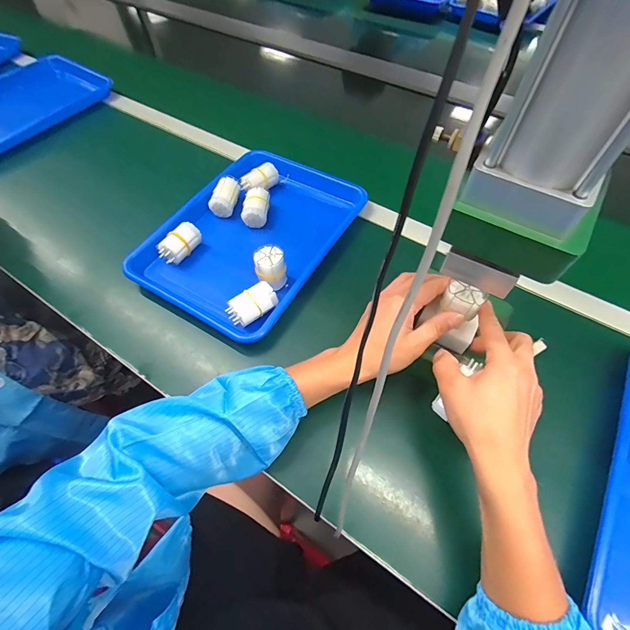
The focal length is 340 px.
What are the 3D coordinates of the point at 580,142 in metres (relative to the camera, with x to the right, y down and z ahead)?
(0.145, -0.095, 0.188)

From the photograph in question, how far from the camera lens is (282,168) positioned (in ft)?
2.019

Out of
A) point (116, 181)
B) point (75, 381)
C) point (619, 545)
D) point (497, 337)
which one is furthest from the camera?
point (116, 181)

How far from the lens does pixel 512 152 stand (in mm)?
214

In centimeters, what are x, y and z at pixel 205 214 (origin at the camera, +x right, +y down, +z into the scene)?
(-18.1, -16.6, 56.7)

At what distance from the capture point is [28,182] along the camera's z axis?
0.731m

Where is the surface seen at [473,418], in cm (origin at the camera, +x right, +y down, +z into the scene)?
(13.5, 8.9, 29.3)

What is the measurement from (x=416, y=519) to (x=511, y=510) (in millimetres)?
111

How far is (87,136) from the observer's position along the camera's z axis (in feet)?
2.592

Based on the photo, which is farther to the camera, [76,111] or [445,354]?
[76,111]

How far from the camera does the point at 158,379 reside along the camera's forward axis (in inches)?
17.20

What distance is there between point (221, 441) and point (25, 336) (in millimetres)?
561

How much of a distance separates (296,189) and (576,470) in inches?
22.36

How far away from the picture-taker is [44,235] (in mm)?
810

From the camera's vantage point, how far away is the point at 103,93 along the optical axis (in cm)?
80.7

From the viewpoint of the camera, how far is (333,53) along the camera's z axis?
1477 mm

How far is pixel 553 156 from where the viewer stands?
19.8cm

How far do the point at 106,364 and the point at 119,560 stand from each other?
51.8 centimetres

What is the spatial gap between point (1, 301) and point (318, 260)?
72.9 centimetres

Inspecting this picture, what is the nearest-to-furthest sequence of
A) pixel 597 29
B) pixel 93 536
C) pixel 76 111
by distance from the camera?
1. pixel 597 29
2. pixel 93 536
3. pixel 76 111

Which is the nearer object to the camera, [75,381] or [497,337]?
[497,337]

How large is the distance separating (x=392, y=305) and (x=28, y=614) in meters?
0.347
